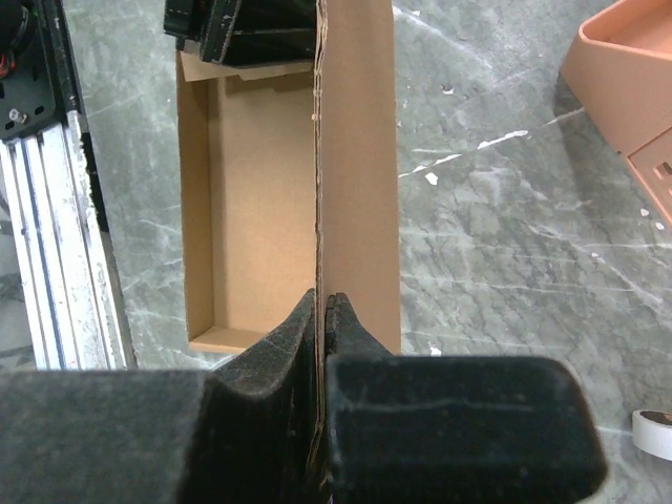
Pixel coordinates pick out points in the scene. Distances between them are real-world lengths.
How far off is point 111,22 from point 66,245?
19.4 centimetres

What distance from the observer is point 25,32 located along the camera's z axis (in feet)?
1.156

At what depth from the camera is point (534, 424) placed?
0.030 metres

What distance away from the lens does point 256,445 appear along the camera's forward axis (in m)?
0.052

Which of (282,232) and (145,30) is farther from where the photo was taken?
(145,30)

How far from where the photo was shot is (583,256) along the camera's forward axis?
240 millimetres

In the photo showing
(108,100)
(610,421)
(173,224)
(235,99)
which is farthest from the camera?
(108,100)

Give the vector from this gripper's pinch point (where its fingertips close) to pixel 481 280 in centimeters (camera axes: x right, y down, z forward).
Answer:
(8.8, 0.3, 10.6)

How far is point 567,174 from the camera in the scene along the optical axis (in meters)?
0.245

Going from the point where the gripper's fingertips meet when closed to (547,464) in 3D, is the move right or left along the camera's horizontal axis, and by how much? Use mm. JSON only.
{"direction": "right", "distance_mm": 17}

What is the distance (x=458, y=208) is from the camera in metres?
0.261

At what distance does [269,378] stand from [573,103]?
255 mm

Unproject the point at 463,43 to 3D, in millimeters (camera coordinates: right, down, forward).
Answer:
(78, -134, 267)

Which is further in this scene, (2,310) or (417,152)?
(2,310)

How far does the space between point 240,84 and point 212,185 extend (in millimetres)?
75

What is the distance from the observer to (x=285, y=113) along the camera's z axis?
0.938 ft

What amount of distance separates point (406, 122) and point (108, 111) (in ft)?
0.825

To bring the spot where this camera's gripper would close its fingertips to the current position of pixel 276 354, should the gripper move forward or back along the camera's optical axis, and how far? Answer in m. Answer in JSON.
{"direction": "back", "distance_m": 0.058}

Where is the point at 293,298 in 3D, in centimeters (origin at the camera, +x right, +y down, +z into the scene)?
(-3.5, 3.4, 28.6)

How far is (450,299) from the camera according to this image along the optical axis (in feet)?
0.850

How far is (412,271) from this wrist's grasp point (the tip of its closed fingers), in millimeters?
126

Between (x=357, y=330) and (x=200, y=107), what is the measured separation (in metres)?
0.253

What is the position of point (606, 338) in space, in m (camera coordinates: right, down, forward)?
(0.151, 0.051, 0.235)

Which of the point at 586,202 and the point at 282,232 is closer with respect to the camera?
the point at 586,202

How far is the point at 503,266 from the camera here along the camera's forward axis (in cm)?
25.2

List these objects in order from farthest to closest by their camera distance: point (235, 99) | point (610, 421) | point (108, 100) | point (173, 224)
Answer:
point (108, 100) > point (173, 224) > point (235, 99) > point (610, 421)

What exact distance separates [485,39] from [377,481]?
293 millimetres
